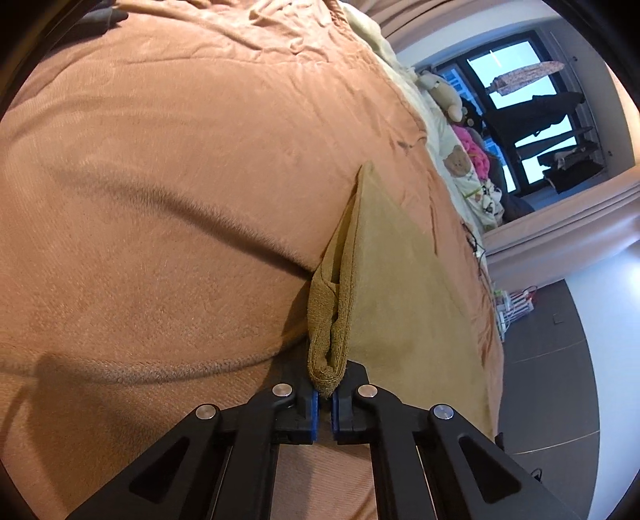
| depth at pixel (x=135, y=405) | 2.7 inches. |
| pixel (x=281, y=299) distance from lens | 5.9 inches. |
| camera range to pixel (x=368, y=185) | 11.0 inches. |
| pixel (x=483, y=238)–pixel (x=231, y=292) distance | 70.3 inches. |
